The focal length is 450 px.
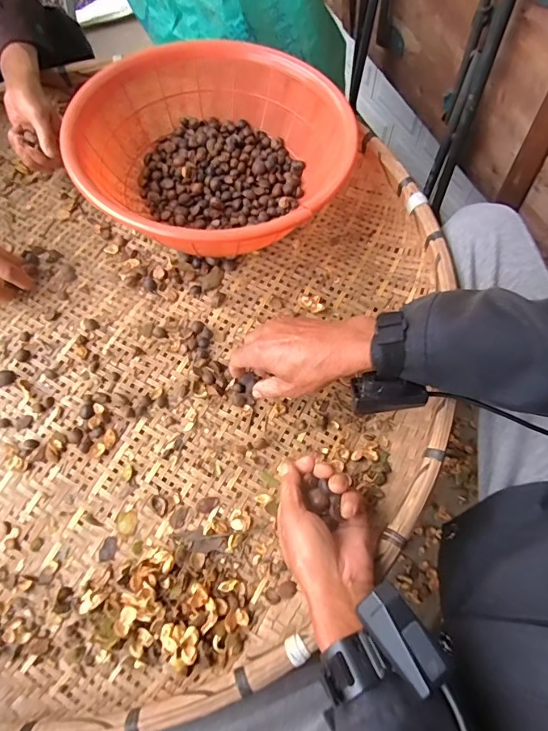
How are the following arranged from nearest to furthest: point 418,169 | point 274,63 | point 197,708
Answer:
point 197,708, point 274,63, point 418,169

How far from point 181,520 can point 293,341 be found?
233 millimetres

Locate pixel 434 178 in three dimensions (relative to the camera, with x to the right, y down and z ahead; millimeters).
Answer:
(328, -382, 927)

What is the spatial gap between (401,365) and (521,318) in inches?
3.95

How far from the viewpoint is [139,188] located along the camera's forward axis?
642 millimetres

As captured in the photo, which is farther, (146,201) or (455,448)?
(455,448)

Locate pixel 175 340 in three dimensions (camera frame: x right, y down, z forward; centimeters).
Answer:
(-12.4, -3.1, 57.1)

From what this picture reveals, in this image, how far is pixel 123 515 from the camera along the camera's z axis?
0.502m

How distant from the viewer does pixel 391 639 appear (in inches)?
12.51

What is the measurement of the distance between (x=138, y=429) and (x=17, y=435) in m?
0.143

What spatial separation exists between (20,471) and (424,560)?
2.403ft

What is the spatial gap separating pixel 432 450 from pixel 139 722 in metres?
0.347

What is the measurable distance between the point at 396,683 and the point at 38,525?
39.4cm

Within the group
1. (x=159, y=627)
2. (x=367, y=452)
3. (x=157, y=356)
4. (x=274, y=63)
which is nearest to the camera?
(x=159, y=627)

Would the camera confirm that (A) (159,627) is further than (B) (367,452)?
No

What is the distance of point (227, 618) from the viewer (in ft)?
1.476

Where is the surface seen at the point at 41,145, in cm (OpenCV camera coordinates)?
(-31.7, -30.0, 61.9)

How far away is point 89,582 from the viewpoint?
47.9cm

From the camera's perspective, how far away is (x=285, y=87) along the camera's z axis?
0.641 metres

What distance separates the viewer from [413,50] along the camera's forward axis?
88.8 cm

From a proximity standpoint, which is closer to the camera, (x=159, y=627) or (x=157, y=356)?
(x=159, y=627)

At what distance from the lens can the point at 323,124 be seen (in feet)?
2.035

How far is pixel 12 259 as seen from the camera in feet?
1.930
